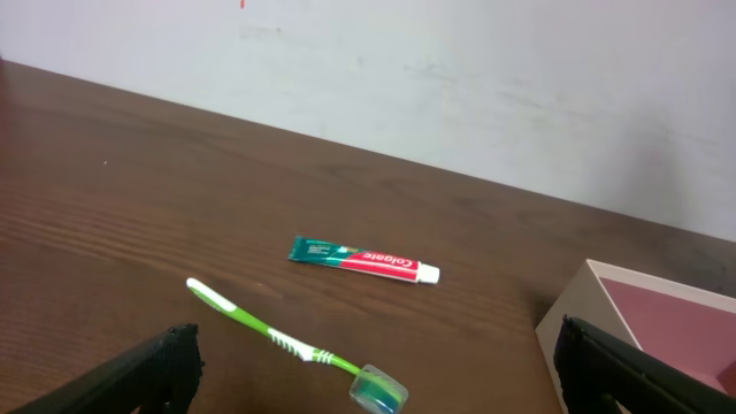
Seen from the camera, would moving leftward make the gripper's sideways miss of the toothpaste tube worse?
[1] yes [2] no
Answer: 2
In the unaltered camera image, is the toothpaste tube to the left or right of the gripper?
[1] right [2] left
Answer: 2
